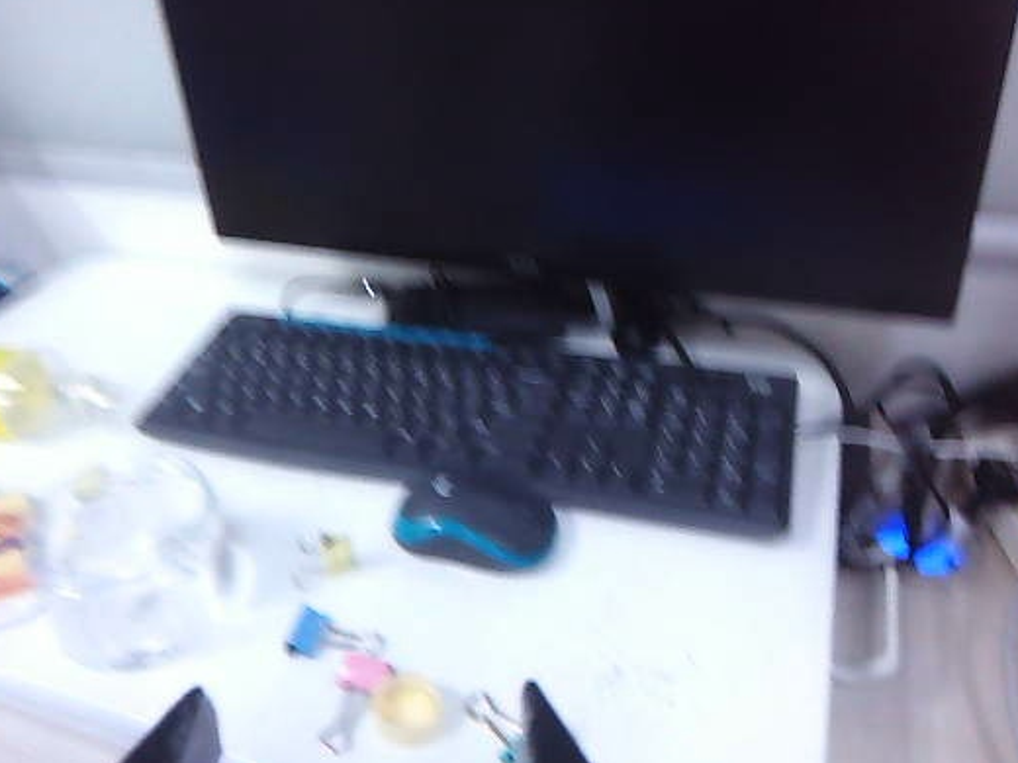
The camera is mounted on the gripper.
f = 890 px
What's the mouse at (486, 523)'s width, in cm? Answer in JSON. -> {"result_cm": 5.1}
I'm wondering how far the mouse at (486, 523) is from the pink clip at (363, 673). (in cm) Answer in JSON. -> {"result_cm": 10.6}
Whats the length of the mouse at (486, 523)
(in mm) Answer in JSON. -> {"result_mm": 90}
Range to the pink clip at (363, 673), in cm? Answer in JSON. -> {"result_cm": 44.9}
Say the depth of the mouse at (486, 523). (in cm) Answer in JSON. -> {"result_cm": 50.2}
